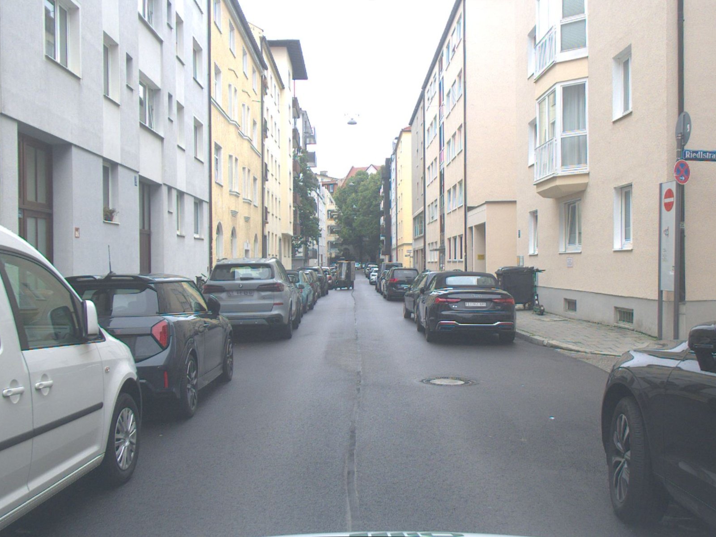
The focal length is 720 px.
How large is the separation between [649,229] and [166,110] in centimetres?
1465

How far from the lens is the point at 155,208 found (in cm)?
2196

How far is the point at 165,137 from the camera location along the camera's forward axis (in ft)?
72.3

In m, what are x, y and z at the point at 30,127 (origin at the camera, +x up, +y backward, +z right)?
(2.39, -12.93, -5.83)

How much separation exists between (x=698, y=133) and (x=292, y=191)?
52302 millimetres

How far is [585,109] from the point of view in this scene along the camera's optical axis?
18.3 metres

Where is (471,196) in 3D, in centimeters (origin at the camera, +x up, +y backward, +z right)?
(344, -3595, 568)

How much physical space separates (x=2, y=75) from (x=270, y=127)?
4071 centimetres

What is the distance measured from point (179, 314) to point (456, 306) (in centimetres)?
796

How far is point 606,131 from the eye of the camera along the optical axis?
16.8 m

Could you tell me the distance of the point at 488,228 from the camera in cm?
3101

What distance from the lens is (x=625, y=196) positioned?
53.1ft

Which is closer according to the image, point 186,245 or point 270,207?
point 186,245

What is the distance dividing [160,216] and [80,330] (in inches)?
712

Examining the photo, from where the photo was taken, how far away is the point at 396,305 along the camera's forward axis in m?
30.0

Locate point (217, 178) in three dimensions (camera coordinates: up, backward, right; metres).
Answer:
(3.80, -32.14, -6.24)

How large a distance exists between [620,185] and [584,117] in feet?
9.51

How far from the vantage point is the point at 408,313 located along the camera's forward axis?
2309 centimetres

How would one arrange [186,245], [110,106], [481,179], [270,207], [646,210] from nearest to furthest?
[646,210] < [110,106] < [186,245] < [481,179] < [270,207]

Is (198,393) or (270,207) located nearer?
(198,393)

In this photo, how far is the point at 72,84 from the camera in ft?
48.2

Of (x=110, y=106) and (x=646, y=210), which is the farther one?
(x=110, y=106)

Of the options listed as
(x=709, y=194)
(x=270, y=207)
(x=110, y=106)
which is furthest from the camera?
(x=270, y=207)
